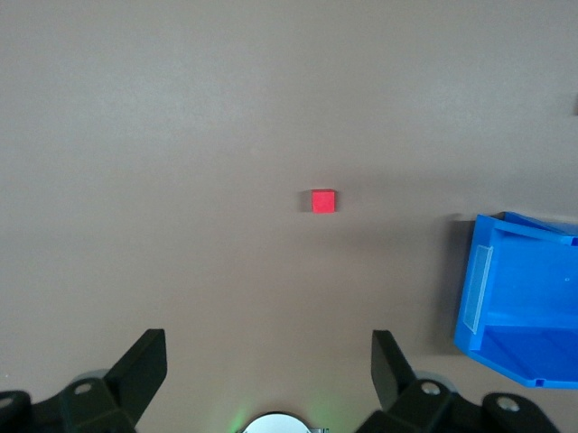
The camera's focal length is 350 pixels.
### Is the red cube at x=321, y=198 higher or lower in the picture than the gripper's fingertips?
higher

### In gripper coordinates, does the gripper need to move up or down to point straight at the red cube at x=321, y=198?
up

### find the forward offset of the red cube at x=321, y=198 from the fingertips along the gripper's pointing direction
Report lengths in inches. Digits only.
16.4

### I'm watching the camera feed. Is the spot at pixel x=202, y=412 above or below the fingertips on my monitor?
below

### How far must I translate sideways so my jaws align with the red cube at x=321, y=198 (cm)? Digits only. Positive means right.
5.9

